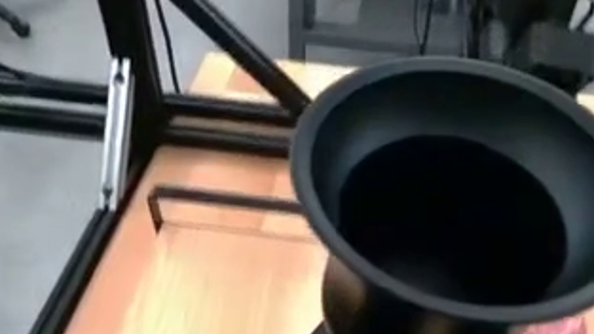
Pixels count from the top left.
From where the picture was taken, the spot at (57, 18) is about 251.5cm away.
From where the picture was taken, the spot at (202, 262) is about 58.5cm away.
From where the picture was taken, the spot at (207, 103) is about 73.1cm away.
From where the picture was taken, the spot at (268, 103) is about 72.9cm away.
